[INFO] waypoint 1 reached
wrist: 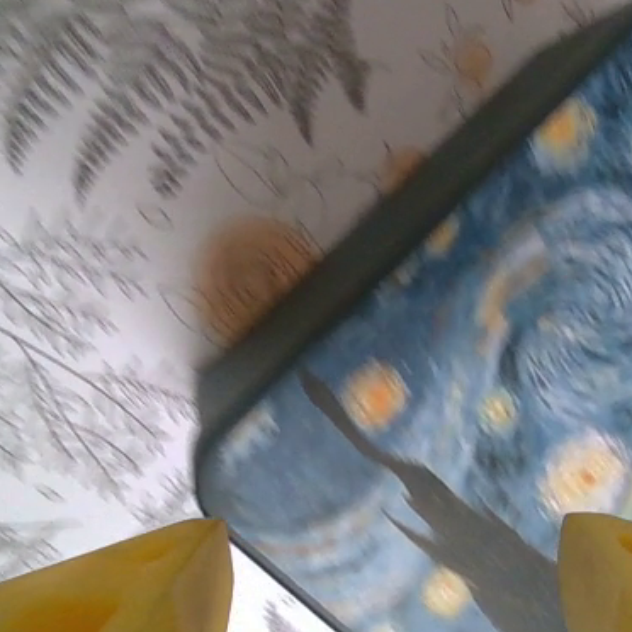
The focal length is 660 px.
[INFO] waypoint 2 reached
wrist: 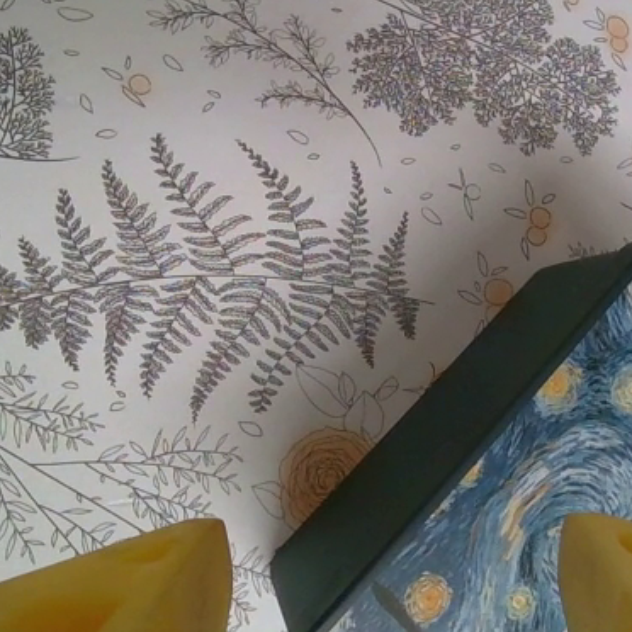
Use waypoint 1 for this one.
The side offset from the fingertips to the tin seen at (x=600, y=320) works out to 1.8 inches to the right.
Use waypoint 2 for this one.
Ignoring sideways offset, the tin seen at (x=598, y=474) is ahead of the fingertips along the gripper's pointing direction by 3.2 inches.
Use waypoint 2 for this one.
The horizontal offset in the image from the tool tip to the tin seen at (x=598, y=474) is 2.4 inches to the right.
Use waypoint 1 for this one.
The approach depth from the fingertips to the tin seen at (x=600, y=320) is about 2.5 inches.
